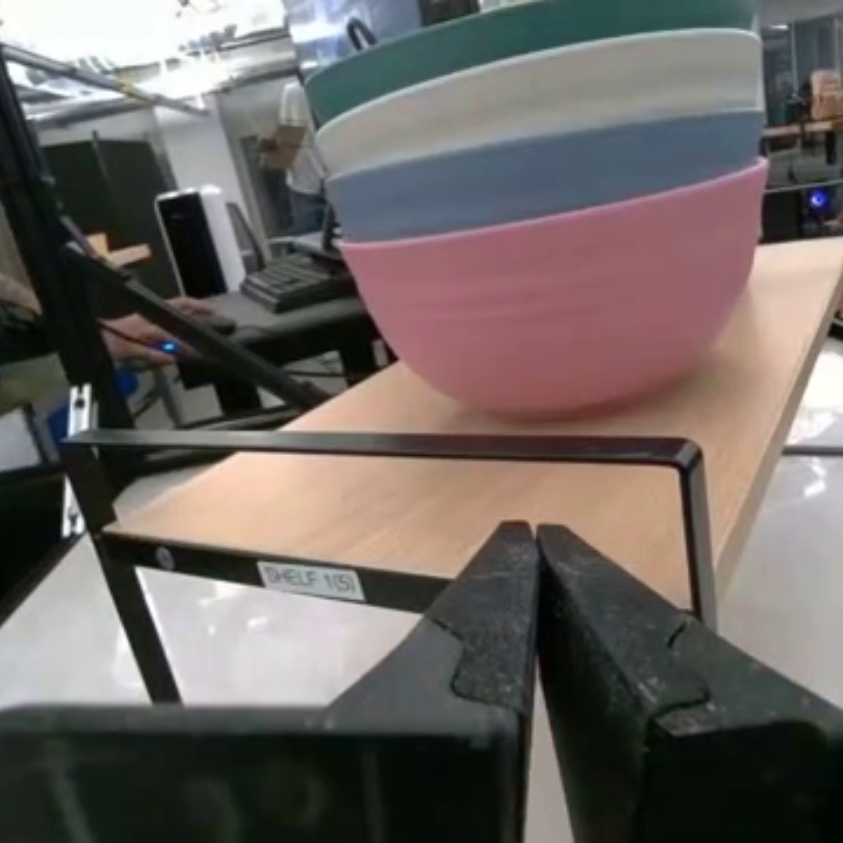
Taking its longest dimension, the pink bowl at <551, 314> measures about 12.3 centimeters.
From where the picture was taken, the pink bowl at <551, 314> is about 23.2 centimeters away.
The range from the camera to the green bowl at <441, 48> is 20.6 centimeters.
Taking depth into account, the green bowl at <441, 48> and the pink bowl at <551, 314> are 8.1 centimeters apart.
